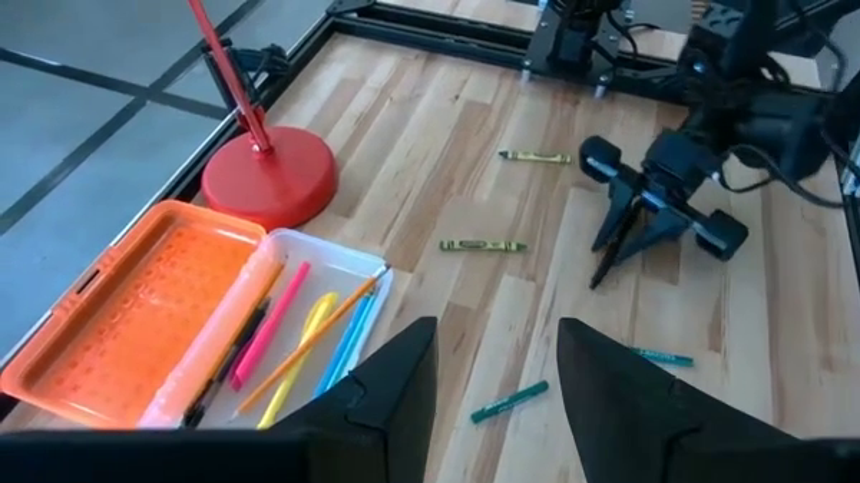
To slide the teal pen seen at 677,359 away from the centre of the photo, which side of it should you push on, right or left?
=> Left.
In an image editor, if I drag the teal pen seen at 677,359 horizontally until it overlaps the gripper, which direction, left or right, do I drag?
=> Left.
Which word wrongly describes where the orange pencil seen at 367,285 is relative to the dark green pen seen at 502,406, left or right?
=> Right.
Turn the image a quarter turn counterclockwise. Which of the orange pencil seen at 367,285 or the dark green pen seen at 502,406 would then be further right?
=> The dark green pen.
Putting the orange pencil seen at 367,285 into the spot the dark green pen seen at 502,406 currently occupies means moving it which way in the image, right or left?
=> Right.
